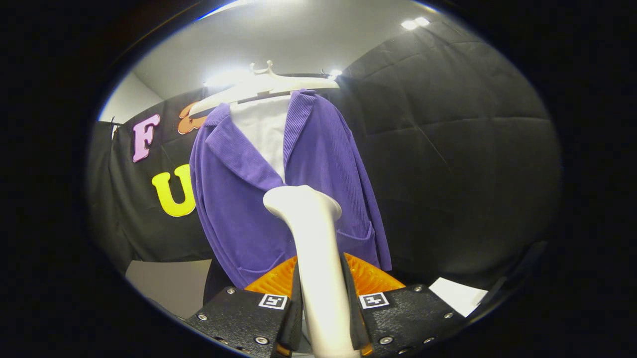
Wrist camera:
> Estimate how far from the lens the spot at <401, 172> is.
The camera is 69.0cm from the spot at <401, 172>.
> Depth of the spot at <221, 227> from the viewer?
26.3cm from the camera.
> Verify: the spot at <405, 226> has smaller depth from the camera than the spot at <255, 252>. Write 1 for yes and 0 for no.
0
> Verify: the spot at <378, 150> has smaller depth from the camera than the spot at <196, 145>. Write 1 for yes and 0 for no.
0
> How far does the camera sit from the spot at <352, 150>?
About 34.1cm from the camera.
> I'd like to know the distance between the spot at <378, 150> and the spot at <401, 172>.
It's about 19.1cm.
